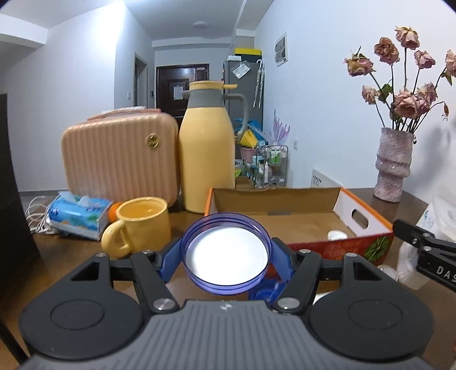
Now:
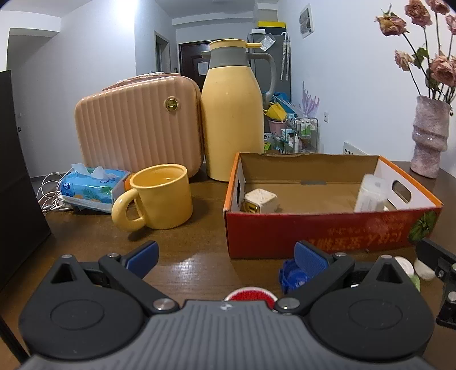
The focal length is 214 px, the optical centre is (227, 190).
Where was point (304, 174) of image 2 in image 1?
[271, 205]
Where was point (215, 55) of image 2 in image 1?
[194, 95]
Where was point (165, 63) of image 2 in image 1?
[142, 85]
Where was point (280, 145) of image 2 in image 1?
[250, 172]
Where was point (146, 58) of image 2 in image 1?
[125, 80]
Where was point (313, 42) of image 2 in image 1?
[287, 71]
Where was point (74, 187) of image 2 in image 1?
[62, 213]
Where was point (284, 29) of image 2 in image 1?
[260, 57]
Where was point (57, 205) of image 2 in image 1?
[43, 228]
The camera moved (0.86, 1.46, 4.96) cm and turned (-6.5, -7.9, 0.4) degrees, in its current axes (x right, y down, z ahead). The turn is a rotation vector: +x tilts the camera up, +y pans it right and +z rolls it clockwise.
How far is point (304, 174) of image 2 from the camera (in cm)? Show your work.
Same point in image 1: (271, 205)
Lens distortion: small
With the camera's turn undone = (271, 205) rotated by (6.5, 7.9, -0.4) degrees = (303, 180)
Disparity in y = 180 − 174 = 6 px, too small to triangulate
Depth ≈ 43.0 cm
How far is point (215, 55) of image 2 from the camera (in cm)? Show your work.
Same point in image 1: (194, 95)
Lens distortion: too large to triangulate
Depth ≈ 38.3 cm
